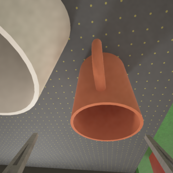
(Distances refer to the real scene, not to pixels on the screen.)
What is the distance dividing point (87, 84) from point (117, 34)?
0.277ft

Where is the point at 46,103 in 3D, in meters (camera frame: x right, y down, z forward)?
(-0.094, 0.040, 0.262)

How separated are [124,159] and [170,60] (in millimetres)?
437

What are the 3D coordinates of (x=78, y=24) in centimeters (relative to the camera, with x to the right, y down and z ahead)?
(-1.0, -8.1, 15.0)

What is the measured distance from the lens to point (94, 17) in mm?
143

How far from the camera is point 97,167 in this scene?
567 millimetres

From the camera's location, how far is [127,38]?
0.158 metres

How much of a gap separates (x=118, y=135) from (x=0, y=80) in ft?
0.486

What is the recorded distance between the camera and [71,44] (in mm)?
167

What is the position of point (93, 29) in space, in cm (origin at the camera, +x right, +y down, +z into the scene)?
(0.9, -7.6, 15.2)

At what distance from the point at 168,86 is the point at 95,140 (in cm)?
26.6

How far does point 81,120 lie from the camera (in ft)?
0.496

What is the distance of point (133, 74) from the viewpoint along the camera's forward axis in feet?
0.640

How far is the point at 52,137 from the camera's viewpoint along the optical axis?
0.377 m

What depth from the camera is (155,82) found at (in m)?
0.204

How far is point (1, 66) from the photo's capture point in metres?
0.124

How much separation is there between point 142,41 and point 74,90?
141mm
